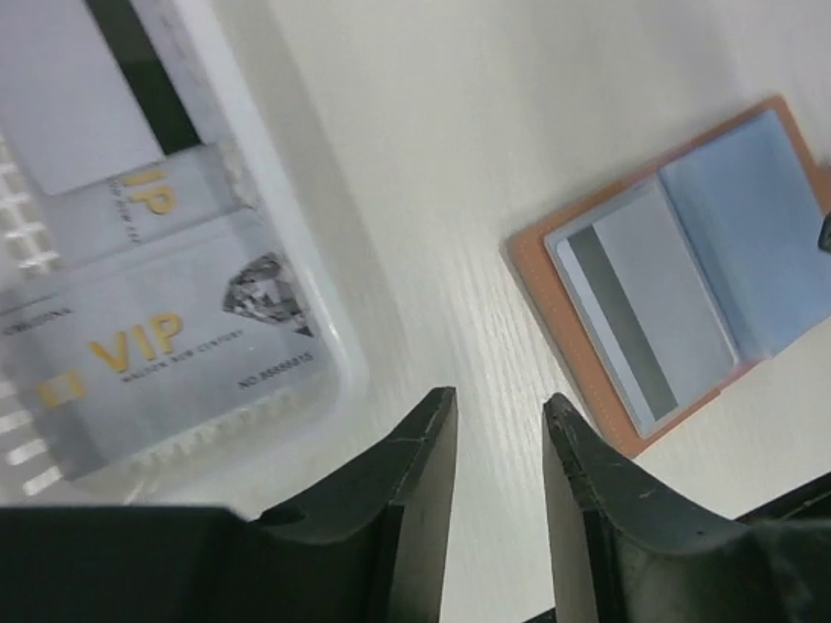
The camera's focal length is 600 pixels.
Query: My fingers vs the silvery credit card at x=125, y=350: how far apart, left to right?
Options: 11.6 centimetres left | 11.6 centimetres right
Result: 11.6 centimetres left
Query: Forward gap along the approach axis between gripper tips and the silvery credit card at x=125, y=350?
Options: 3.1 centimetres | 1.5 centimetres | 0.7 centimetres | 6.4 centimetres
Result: 3.1 centimetres
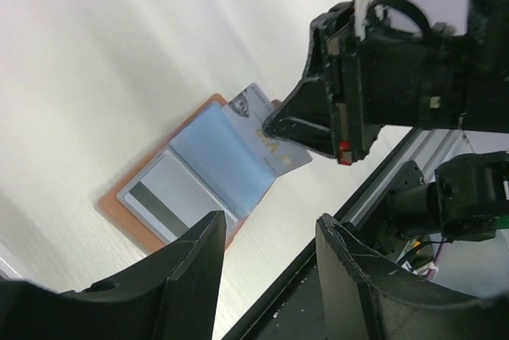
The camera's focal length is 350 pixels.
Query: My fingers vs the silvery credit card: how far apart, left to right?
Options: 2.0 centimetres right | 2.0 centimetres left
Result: 2.0 centimetres left
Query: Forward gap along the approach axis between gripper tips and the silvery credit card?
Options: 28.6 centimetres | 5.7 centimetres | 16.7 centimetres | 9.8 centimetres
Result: 16.7 centimetres
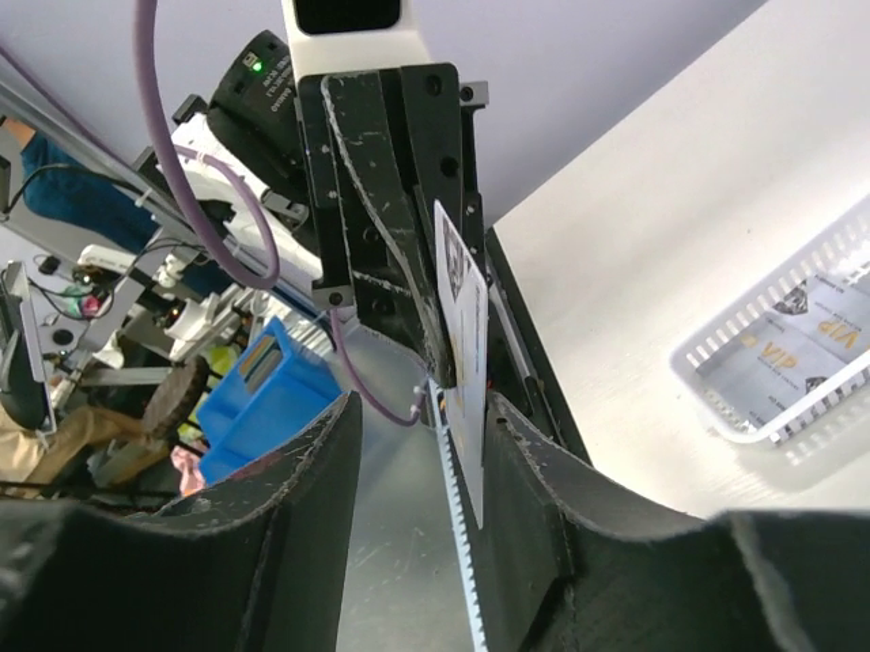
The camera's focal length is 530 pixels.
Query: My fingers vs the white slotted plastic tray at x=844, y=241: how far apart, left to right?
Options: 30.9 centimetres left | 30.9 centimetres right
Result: 30.9 centimetres right
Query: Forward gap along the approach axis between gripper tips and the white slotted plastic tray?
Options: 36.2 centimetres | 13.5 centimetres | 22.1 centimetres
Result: 22.1 centimetres
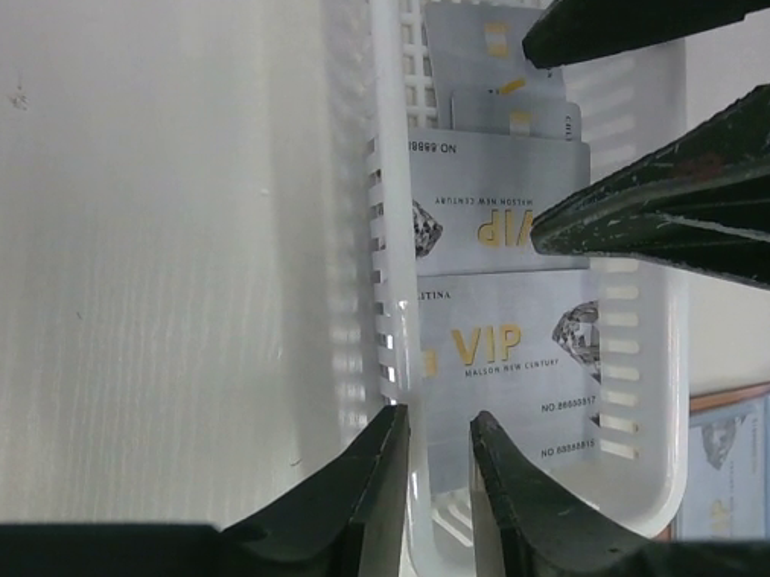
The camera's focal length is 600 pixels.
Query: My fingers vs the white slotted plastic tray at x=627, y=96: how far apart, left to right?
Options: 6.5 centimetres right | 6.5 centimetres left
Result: 6.5 centimetres right
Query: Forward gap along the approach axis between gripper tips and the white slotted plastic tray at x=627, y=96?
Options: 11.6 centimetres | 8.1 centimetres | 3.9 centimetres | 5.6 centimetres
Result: 11.6 centimetres
